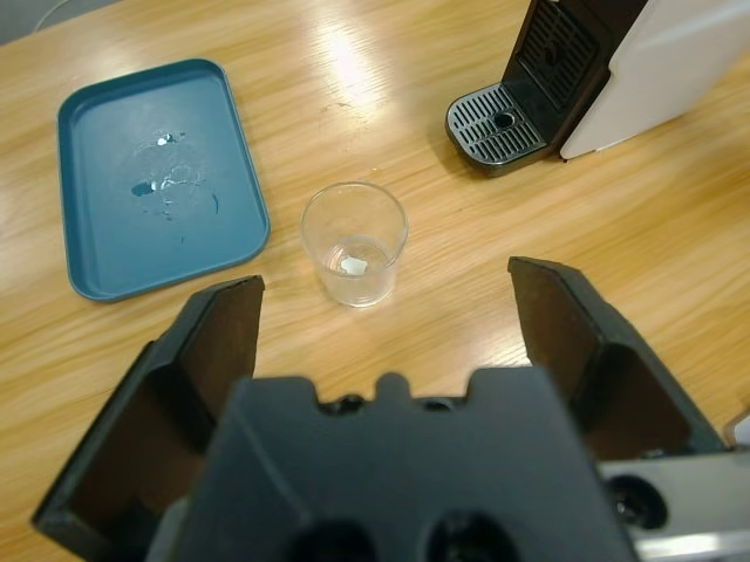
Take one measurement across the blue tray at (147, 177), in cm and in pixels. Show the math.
True span ≈ 17.2 cm
Edge pixels: (63, 205), (248, 149)
Span in pixels = sqrt((248 - 63)^2 + (205 - 149)^2) = 193 px
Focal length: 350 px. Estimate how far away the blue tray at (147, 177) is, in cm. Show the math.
Depth = focal length * true span / span in pixels = 350 * 17.2 / 193 = 31.2 cm
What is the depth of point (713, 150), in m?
0.36
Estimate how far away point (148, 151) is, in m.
0.33
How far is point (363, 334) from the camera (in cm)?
29.4
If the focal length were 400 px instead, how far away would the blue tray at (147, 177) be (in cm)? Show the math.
Depth = focal length * true span / span in pixels = 400 * 17.2 / 193 = 35.6 cm
